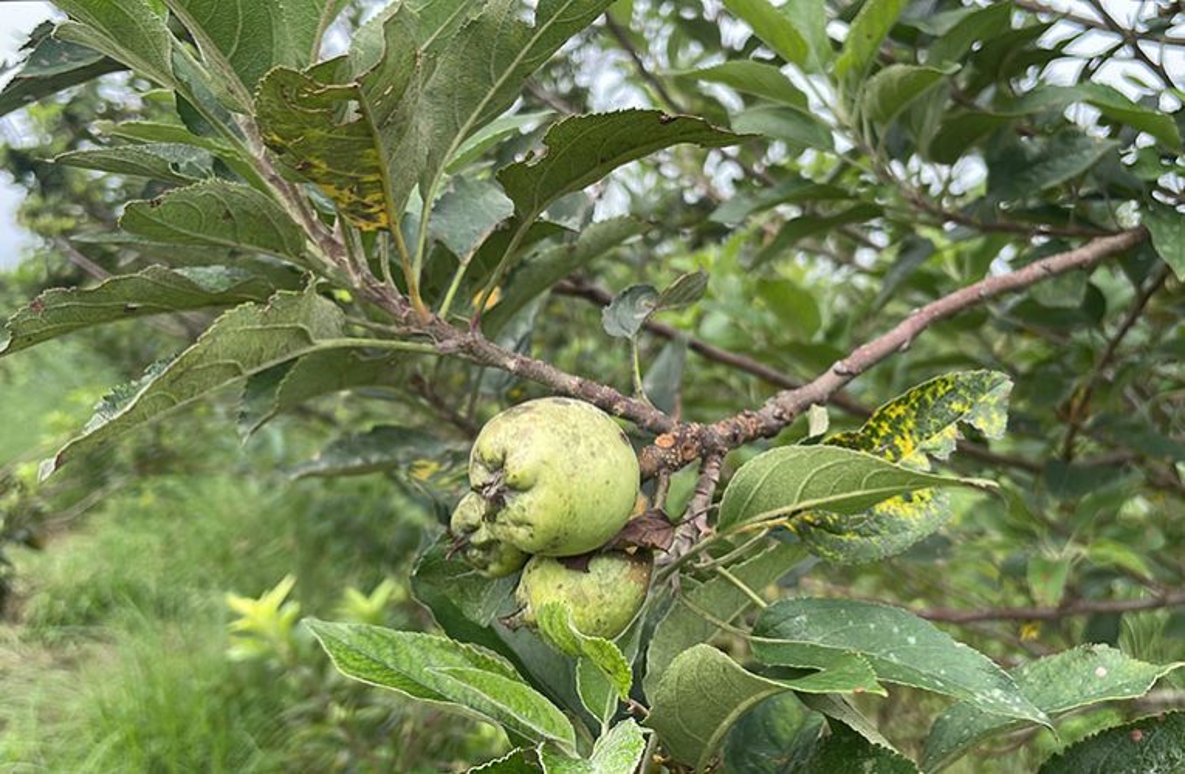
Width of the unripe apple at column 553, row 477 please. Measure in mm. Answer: ~45 millimeters
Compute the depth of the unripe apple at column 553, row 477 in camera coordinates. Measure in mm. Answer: ~391 millimeters
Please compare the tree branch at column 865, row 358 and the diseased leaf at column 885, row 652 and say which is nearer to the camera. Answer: the diseased leaf
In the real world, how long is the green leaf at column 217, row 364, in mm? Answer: ~91 millimeters
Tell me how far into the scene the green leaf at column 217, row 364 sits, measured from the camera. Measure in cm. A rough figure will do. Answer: ~41 centimeters
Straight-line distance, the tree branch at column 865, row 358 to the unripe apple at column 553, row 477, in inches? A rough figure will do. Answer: ~6 inches
